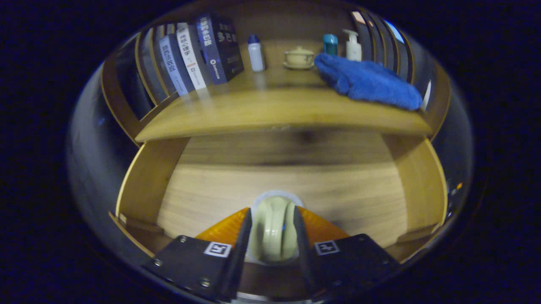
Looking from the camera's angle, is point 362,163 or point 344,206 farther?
point 362,163

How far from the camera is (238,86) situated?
0.232 meters

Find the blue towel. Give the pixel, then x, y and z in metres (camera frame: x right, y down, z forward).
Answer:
[365,82], at (0.124, -0.116, 0.127)

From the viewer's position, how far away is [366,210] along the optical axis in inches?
6.64

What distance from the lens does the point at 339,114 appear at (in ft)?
0.465

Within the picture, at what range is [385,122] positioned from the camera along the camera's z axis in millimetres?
129

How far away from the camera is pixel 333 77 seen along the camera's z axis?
0.159 metres

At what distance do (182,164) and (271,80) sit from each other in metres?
0.278

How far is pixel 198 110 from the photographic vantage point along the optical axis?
18.6cm

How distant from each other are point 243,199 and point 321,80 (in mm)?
283

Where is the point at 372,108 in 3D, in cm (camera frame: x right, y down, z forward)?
(14.2, -8.1, 14.8)

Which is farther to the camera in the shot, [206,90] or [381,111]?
[206,90]

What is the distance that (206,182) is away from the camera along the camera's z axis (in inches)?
9.05

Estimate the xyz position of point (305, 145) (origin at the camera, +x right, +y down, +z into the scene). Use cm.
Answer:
(6.4, -2.9, 27.1)

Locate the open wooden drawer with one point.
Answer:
[287,190]

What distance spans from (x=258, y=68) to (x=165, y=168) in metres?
0.348

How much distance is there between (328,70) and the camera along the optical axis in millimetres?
171

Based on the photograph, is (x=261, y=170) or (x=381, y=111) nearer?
(x=381, y=111)

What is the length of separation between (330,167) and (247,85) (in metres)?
0.234
